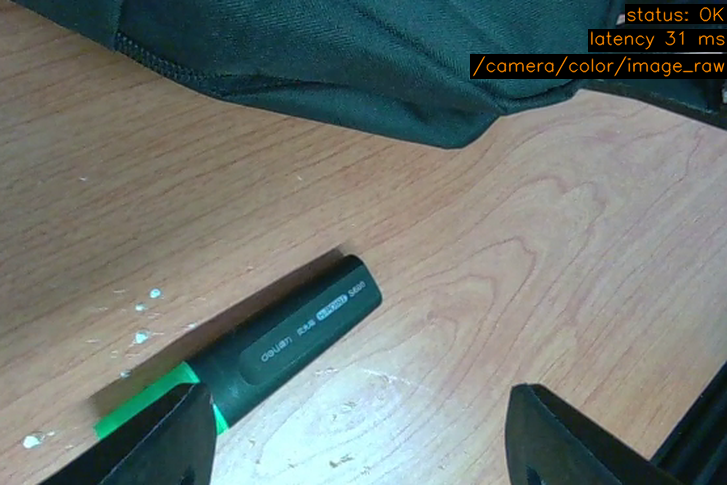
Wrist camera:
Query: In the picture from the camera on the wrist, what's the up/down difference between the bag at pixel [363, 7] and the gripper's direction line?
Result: up 6.8 cm
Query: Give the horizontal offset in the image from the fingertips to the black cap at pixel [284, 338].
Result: left 2.7 cm
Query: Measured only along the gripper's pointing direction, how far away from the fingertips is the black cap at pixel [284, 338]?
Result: 7.4 cm
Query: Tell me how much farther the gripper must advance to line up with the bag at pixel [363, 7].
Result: 6.1 cm
